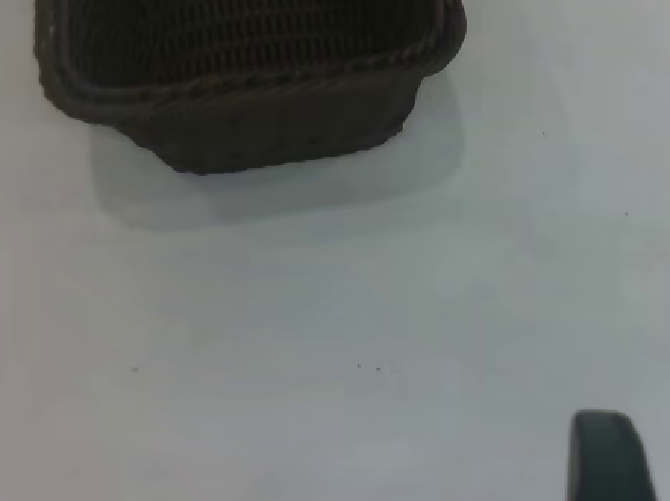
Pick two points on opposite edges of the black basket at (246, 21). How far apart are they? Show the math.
True span ≈ 19.4 cm
Edges: (35, 25), (466, 25)
Span in the image = 466 − 35 = 431 px
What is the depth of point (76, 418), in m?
0.436
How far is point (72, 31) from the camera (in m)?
0.419
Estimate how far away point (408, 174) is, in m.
0.516
